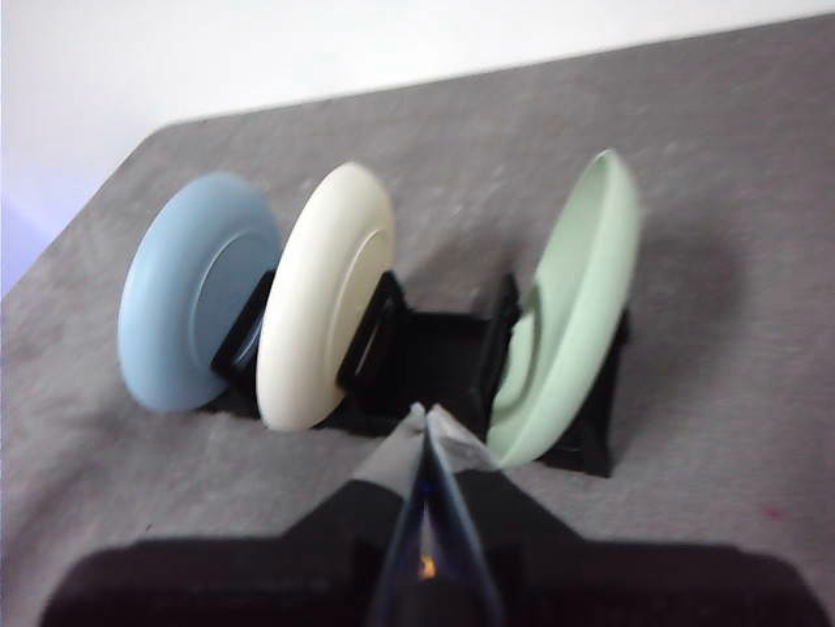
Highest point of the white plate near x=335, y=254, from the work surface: 7.4 inches
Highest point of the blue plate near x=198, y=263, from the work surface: 7.3 inches
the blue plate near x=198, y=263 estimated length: 7.2 inches
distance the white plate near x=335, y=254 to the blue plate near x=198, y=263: 5.1 inches
